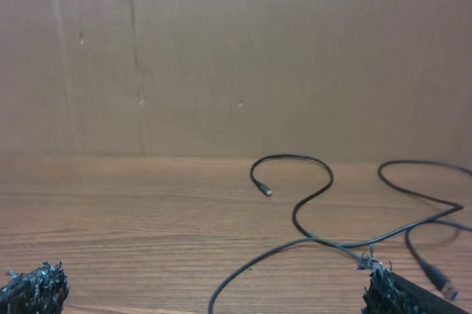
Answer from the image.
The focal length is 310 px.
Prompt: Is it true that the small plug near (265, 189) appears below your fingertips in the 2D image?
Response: no

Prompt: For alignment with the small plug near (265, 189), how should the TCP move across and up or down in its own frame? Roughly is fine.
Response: right by 3 inches / down by 7 inches

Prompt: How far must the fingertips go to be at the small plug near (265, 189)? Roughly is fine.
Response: about 17 inches

